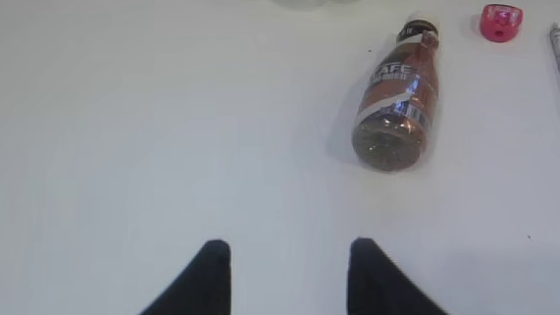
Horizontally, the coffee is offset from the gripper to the right.
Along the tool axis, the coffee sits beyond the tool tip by 25.0 centimeters.
